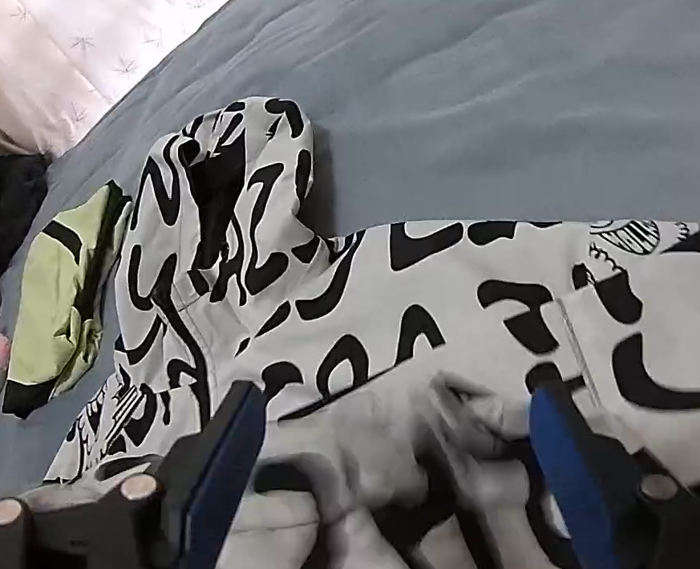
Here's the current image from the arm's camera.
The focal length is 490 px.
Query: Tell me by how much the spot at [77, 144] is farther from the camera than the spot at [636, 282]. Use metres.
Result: 1.010 m more distance.
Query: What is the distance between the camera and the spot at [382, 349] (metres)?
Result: 0.260 m, roughly.
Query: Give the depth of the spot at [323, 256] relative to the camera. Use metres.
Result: About 0.331 m.
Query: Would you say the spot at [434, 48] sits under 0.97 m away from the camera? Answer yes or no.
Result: yes
